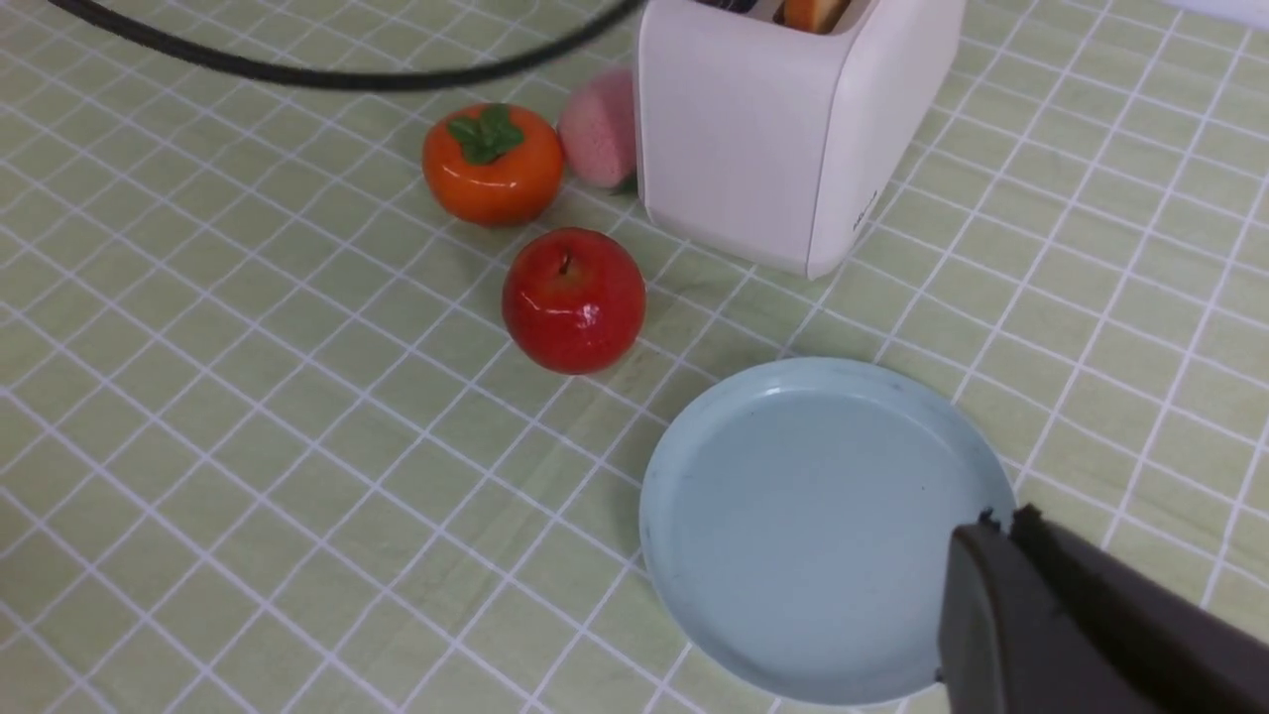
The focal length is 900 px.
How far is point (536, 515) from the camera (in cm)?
48.6
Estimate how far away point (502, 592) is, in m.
0.462
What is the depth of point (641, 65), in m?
0.469
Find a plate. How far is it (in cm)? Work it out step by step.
Position in the image: (821, 467)
Opposite edges: (742, 678), (885, 370)
Span in pixels = √((885 - 742)² + (678 - 370)²) = 340 px
Actual span ≈ 18.4 cm
Depth = focal length × actual span / span in pixels = 900 × 18.4 / 340 = 48.7 cm
